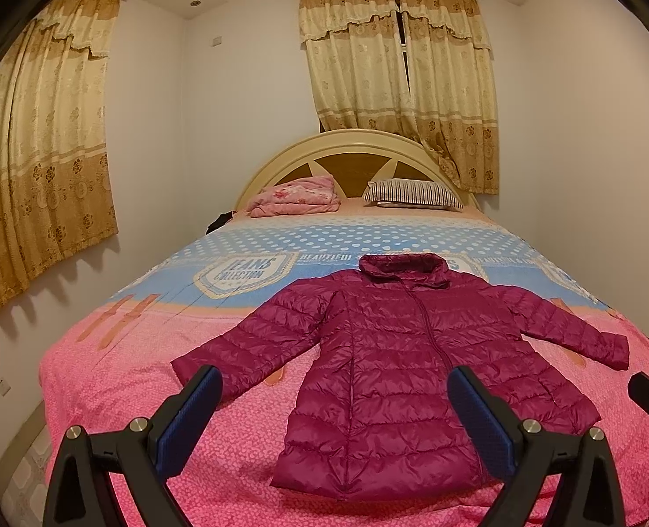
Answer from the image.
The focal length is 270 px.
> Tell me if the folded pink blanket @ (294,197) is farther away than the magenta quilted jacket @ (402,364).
yes
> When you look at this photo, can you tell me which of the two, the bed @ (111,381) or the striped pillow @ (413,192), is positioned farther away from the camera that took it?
the striped pillow
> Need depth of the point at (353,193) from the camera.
6.6 feet
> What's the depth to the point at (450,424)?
0.9 feet
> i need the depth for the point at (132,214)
5.1 feet
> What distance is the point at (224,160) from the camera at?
6.9 feet
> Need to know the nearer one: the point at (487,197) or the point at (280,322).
the point at (280,322)
